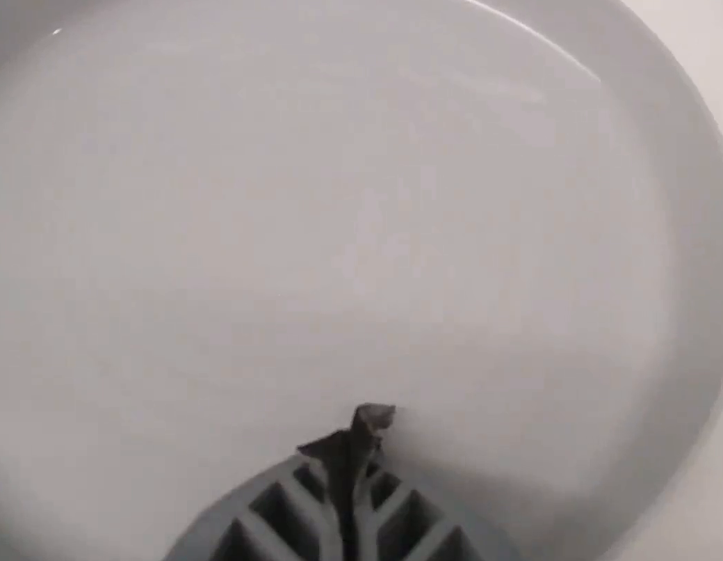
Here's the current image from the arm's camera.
Estimate depth: the spot at x=224, y=194. Answer in inches.
Answer:
Approximately 6.0 inches
Tell me the distance from the viewpoint to the spot at x=719, y=226. Answer in inches.
Answer:
Approximately 5.7 inches
The spot at x=717, y=145 from the spot at x=391, y=133, distance? Answer in inches.
Answer:
Approximately 3.0 inches
Now find how far the spot at x=464, y=541 is from the spot at x=719, y=226. Answer in inches.
Answer:
Approximately 3.8 inches
